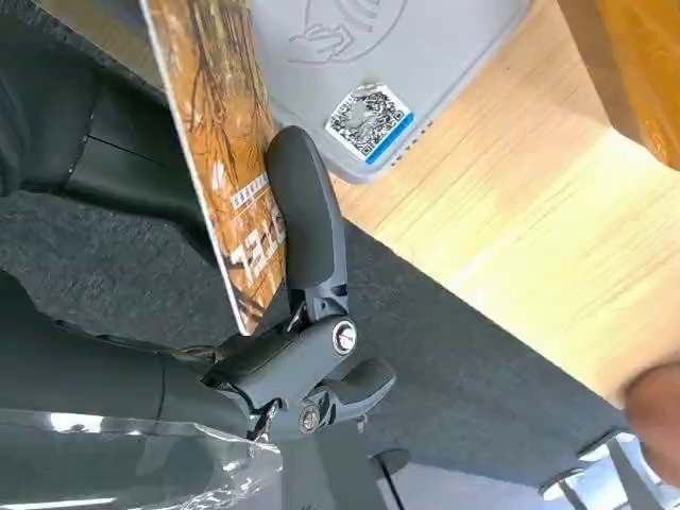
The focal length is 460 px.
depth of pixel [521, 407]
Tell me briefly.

Estimated at 2.39 metres.

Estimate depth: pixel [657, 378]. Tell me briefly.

It's roughly 0.45 metres from the lens.

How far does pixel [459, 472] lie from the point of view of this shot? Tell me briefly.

Estimated at 2.69 metres.

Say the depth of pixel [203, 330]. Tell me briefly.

Looks like 1.27 metres.

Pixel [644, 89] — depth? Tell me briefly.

Looks like 0.18 metres.

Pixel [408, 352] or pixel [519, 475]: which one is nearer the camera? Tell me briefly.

It looks like pixel [408, 352] is nearer.

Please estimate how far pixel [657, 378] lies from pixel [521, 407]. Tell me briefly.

My estimate is 2.14 metres.

